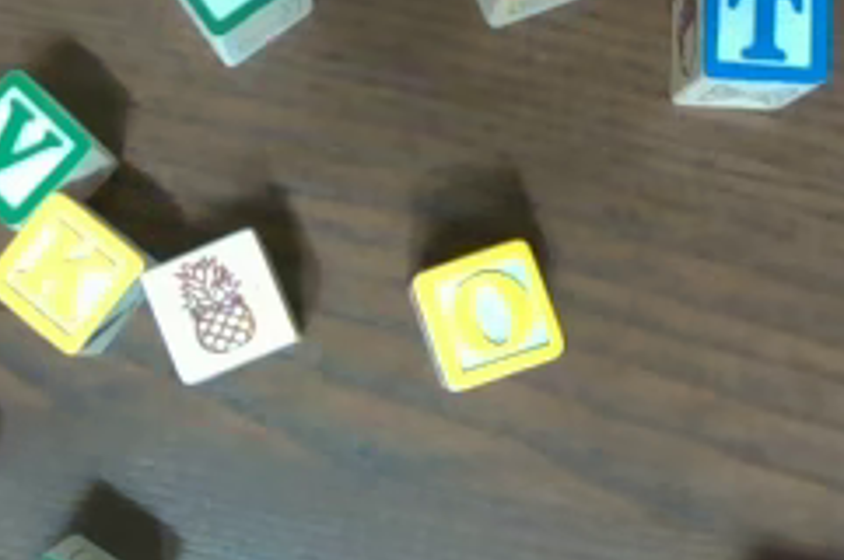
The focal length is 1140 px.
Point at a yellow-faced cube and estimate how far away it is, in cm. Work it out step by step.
Pixel: (481, 299)
Edges: (425, 337), (547, 295)
Size in pixels = √((547 − 425)² + (337 − 295)²) = 129 px
Actual size ≈ 3.1 cm
Depth = focal length × actual size / size in pixels = 1140 × 3.1 / 129 = 27.4 cm
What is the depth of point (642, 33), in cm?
31.0
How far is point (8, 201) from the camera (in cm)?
28.6
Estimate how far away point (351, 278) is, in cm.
30.8
